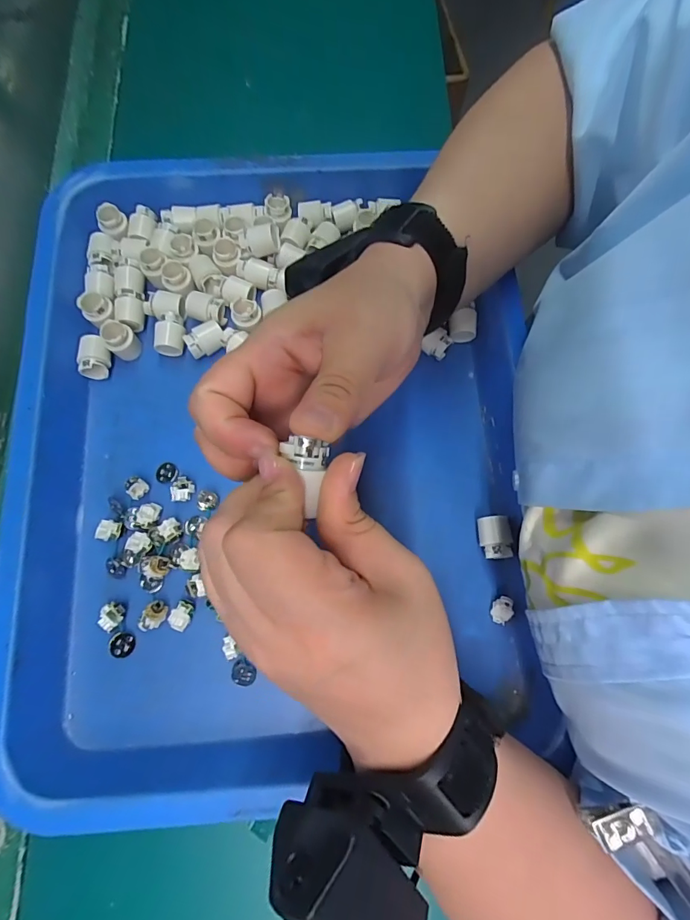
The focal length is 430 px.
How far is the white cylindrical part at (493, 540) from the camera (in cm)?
29.0
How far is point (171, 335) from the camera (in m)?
0.311
